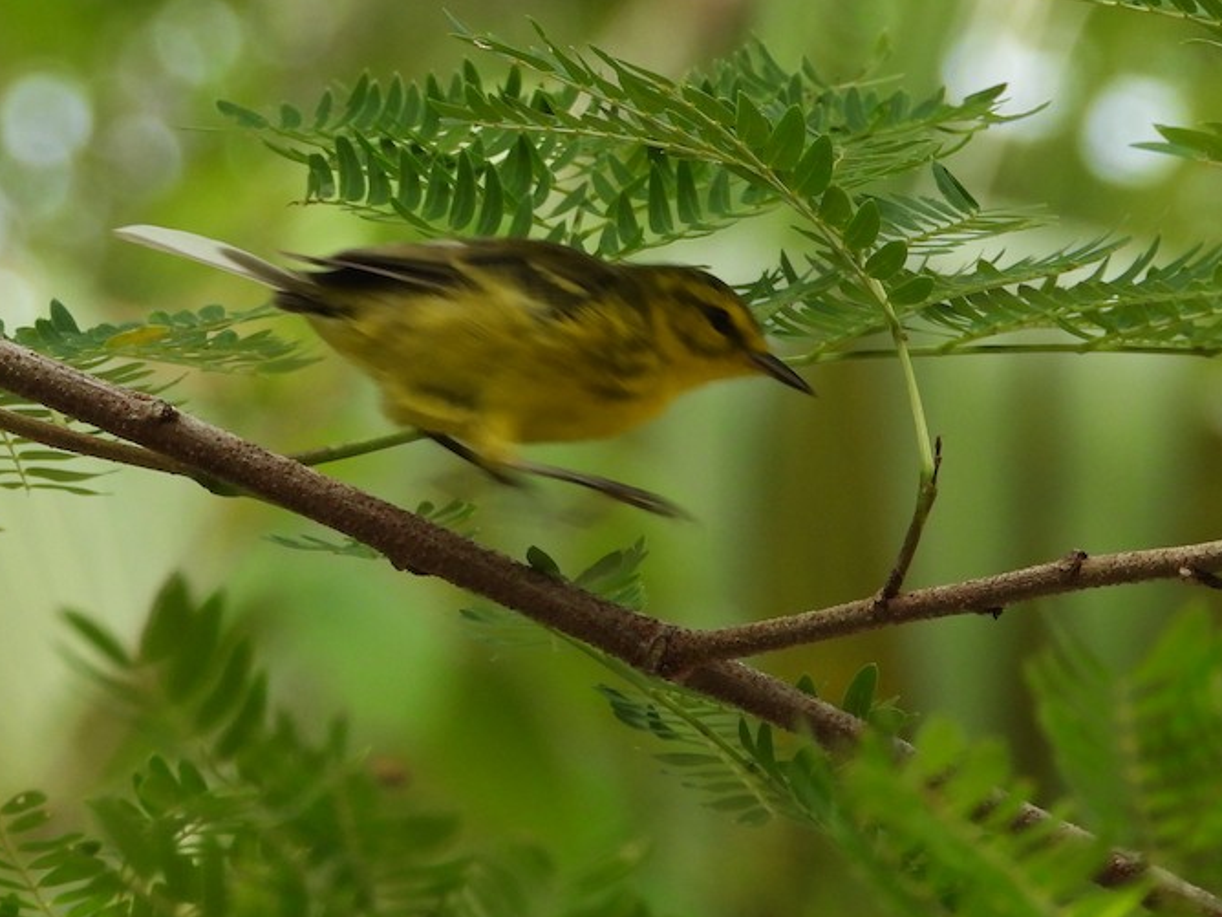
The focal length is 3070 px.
Tell me how far into the scene the bird seen at (513, 341) sits, measured from the camera. Answer in metres. A rough figure will do. -> 0.51
Q: distance between the bird seen at (513, 341) and the point at (187, 872)? Answer in metres. A rough figure will do. -> 0.24
What's the camera's distance to the point at (117, 659)? Answer in metres. A rough figure will do. -> 0.28
Which one's nearer, the point at (187, 872) or the point at (28, 897)? -> point at (187, 872)
Estimate the distance that separates the point at (116, 436) and the point at (28, 897). Answer in metres. A rough figure will do. -> 0.06
